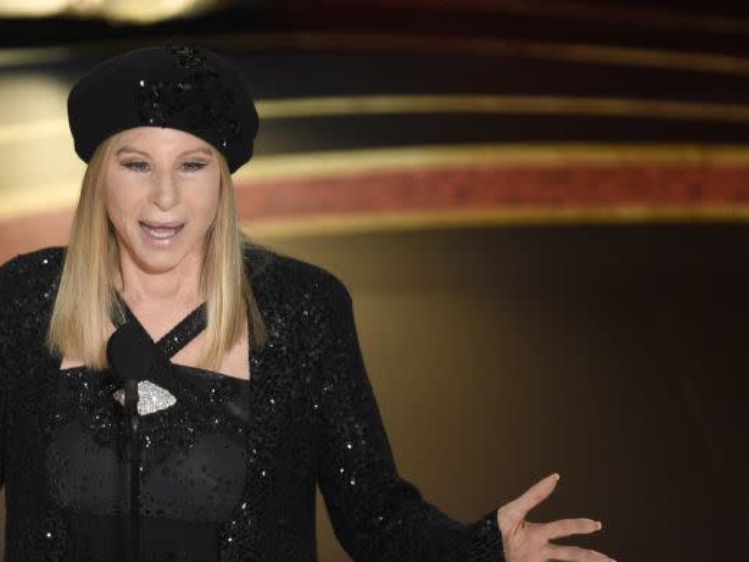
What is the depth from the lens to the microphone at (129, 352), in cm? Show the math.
Opposite edges: (132, 320), (132, 382)
True size across the line of sight ~ 7.5 cm
Size in pixels = 382 - 320 = 62 px
Focal length ~ 11190 px
Distance = focal length * true size / size in pixels = 11190 * 7.5 / 62 = 1353.6 cm
